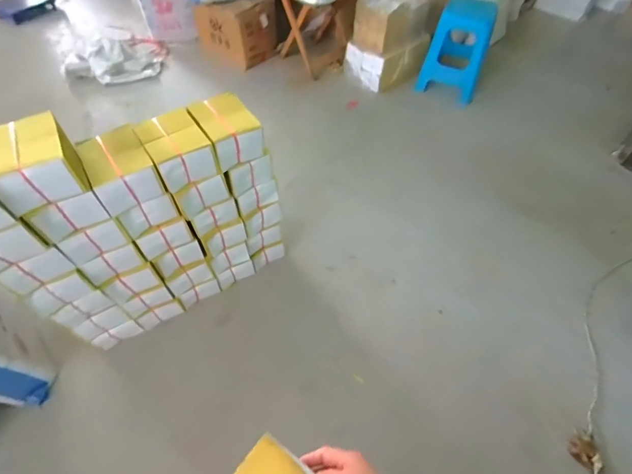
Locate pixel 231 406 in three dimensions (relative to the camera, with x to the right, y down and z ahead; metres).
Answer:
(-0.315, 0.634, 1.346)

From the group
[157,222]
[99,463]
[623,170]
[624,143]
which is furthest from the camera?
[624,143]

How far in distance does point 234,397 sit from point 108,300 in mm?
573

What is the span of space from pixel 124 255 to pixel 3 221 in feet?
1.06

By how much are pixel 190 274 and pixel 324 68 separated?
5.468ft

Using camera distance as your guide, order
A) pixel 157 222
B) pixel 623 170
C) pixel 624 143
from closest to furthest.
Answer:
pixel 157 222 < pixel 623 170 < pixel 624 143

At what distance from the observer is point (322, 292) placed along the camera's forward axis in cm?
149.2

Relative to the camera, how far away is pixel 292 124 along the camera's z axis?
254.9 cm

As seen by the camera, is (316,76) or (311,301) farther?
(316,76)

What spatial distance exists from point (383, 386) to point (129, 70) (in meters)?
2.29

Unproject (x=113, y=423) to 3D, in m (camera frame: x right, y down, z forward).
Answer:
(-0.717, 0.663, 1.282)

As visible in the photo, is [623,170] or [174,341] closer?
[174,341]

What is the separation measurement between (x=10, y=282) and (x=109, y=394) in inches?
22.68

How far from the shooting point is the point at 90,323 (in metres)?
1.18

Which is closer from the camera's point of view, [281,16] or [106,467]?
[106,467]

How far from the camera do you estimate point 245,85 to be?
2.53 m

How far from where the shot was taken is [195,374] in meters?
1.37

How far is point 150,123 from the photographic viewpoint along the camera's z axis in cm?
103.8

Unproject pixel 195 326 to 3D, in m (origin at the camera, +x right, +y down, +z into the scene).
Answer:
(-0.471, 0.350, 1.412)

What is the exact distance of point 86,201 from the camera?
92.5 centimetres

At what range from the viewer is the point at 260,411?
1340mm

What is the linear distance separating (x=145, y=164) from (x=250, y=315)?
72.8 centimetres

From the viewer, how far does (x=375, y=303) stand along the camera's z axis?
152.9cm
